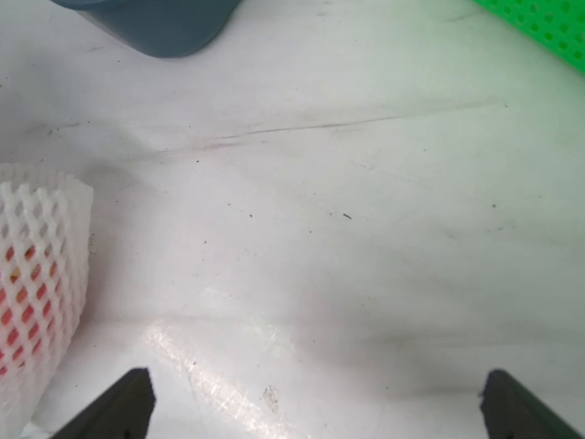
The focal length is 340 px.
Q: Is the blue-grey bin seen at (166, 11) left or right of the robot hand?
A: left
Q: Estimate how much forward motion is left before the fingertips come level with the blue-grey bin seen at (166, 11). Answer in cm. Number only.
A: 13.4
